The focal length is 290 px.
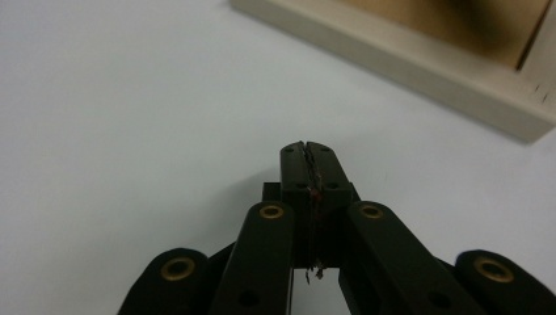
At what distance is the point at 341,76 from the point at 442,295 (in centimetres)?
14.7

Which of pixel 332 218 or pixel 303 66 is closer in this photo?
pixel 332 218

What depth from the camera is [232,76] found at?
178 mm

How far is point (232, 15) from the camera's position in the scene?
0.679ft

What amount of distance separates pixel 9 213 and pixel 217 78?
0.127m

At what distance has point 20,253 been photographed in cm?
12.9

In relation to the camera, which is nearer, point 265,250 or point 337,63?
point 265,250

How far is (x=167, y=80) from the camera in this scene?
0.178 m

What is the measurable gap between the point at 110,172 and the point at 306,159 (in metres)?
0.109

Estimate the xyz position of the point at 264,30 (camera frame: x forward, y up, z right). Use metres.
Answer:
(0.197, 0.088, -0.010)

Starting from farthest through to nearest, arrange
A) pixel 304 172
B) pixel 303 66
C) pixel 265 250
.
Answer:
pixel 303 66 → pixel 304 172 → pixel 265 250

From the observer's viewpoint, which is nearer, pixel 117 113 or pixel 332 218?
pixel 332 218

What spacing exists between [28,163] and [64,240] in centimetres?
5.4

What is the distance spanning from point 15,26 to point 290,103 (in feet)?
0.702

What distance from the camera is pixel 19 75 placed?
185mm

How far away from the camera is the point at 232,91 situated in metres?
0.172

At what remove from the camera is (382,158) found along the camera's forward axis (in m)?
0.147

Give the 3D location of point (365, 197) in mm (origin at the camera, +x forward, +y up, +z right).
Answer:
(137, -19, 42)

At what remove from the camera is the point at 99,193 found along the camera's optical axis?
14.2 centimetres

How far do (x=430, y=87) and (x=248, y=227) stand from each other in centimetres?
14.9

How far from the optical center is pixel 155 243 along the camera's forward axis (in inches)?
5.08

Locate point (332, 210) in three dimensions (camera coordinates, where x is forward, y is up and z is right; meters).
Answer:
(0.080, -0.015, 0.015)

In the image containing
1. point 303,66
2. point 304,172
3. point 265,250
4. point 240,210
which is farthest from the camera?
point 303,66
